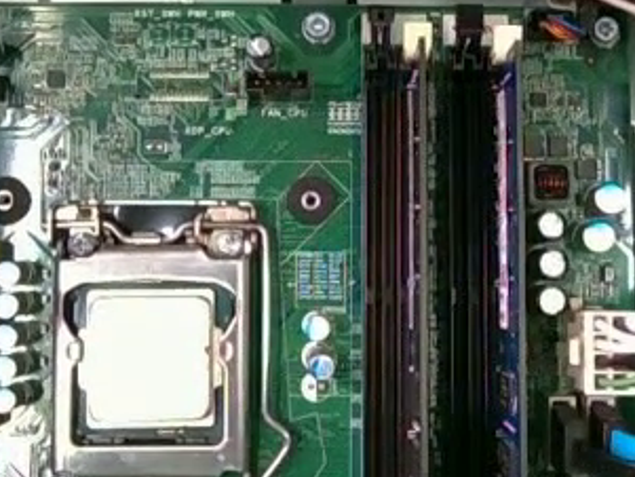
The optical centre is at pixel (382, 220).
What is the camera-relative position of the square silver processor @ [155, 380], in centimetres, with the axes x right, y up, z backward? (-5.4, -3.8, -19.8)
